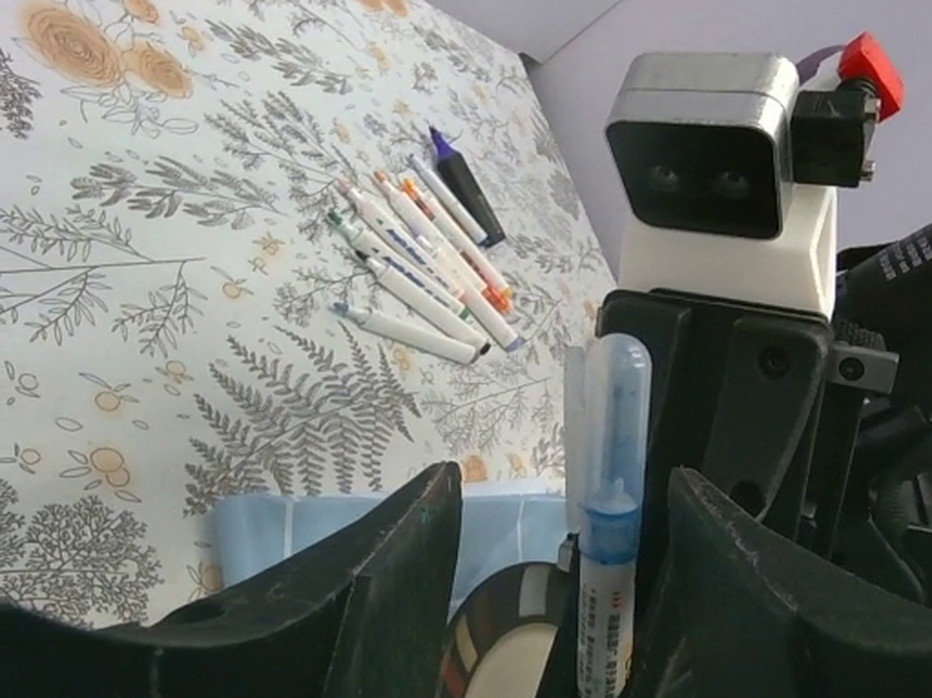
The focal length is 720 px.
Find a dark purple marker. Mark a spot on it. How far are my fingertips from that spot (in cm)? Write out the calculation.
Where the fingertips would meet: pixel (562, 483), depth ≈ 14.9 cm
Dark purple marker: pixel (451, 166), depth ≈ 53.8 cm
Ahead = object depth − fingertip depth = 53.8 − 14.9 = 38.9 cm
Right of the fingertips ≈ -8.8 cm
Down from the fingertips ≈ -19.1 cm
Distance = √(ahead² + right² + down²) = √(38.9² + (-8.8)² + (-19.1)²) = 44.2 cm
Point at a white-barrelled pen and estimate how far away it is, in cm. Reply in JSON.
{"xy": [431, 343], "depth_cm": 43.9}
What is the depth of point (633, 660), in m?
0.151
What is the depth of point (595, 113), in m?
0.803
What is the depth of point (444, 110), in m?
0.590
